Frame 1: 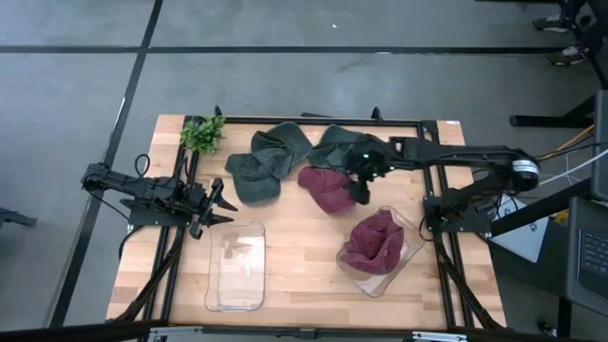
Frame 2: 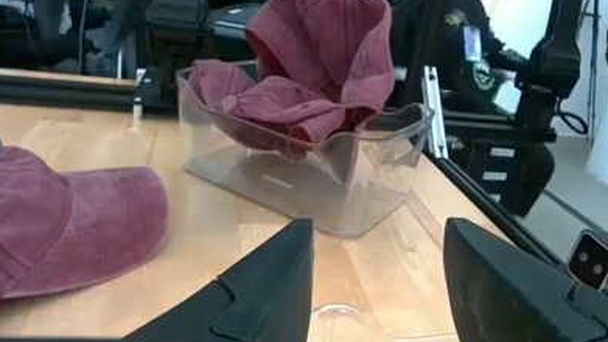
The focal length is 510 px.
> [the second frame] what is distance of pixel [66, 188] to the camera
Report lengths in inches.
15.7 inches
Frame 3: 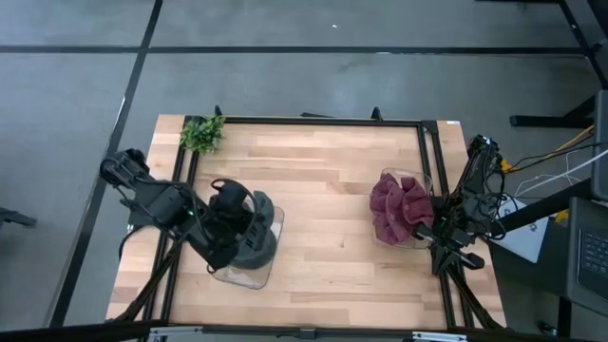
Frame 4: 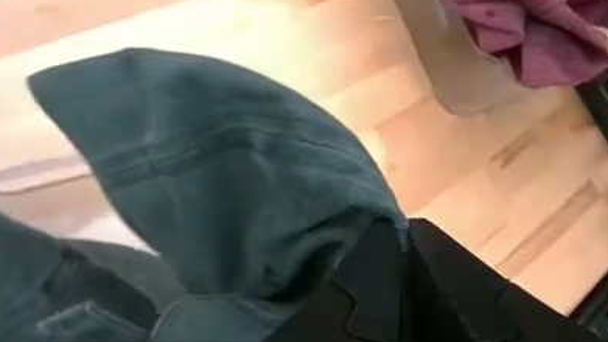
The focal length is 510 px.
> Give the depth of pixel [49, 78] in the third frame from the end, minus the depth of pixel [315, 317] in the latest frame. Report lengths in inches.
28.2 inches
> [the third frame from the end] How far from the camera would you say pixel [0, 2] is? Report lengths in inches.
98.8 inches
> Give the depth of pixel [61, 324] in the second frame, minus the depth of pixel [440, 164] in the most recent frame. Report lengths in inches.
-7.5 inches
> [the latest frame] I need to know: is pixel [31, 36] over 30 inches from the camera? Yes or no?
No
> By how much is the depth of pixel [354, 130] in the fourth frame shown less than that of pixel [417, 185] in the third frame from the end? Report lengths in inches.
5.0 inches
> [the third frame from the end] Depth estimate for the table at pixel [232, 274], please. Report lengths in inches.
3.0 inches
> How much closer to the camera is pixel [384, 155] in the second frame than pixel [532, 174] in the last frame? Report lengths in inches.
3.9 inches
